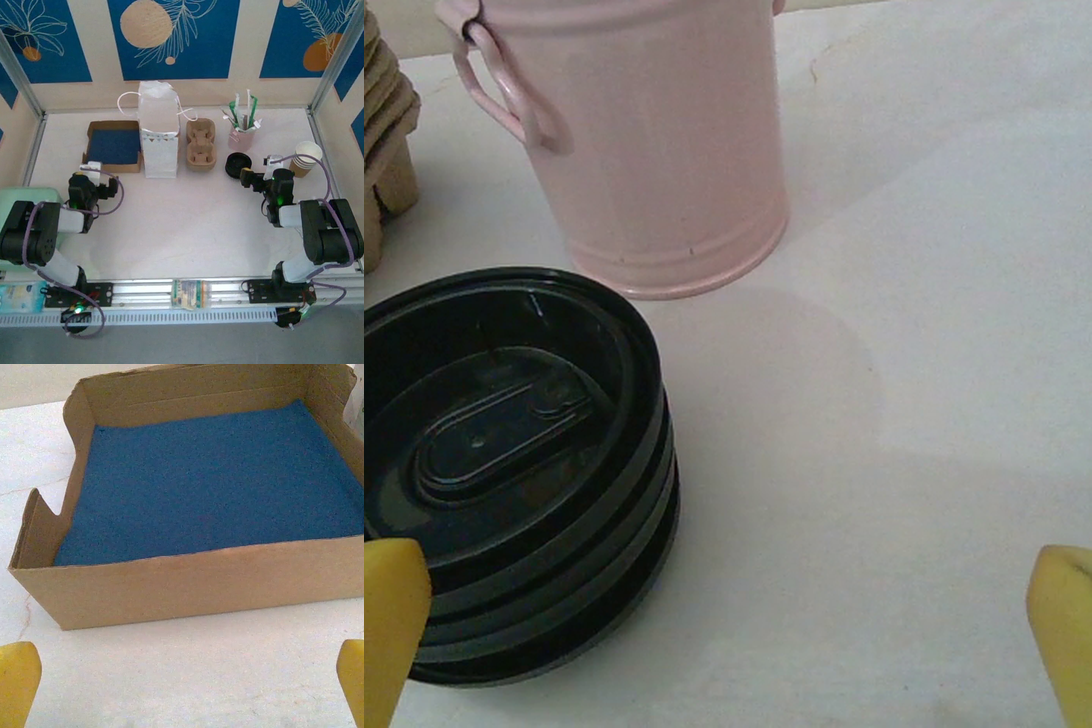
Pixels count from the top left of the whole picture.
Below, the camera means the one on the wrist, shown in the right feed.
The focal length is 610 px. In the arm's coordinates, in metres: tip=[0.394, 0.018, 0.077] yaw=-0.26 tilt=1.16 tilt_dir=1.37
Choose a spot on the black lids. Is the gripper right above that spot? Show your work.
Black lids: pixel (461, 449)
Spot straight below the gripper: (761, 671)
Gap right in the picture ~ -0.066 m
Gap up in the picture ~ 0.039 m
Picture right, in the arm's axes = (cos(yaw), sin(yaw)) = (cos(-0.26), sin(-0.26)) = (0.966, -0.257)
Picture up, in the arm's axes = (-sin(yaw), cos(yaw)) = (0.257, 0.966)
Move = gap right * picture right + gap up * picture up = -0.066 * (0.966, -0.257) + 0.039 * (0.257, 0.966) = (-0.054, 0.055) m
Goal = tip + move = (0.394, 0.018) + (-0.054, 0.055) = (0.340, 0.073) m
Length of the move = sqrt((-0.054)**2 + 0.055**2) = 0.077 m
Lined up (within 0.02 m)? 0.077 >= 0.02, so no
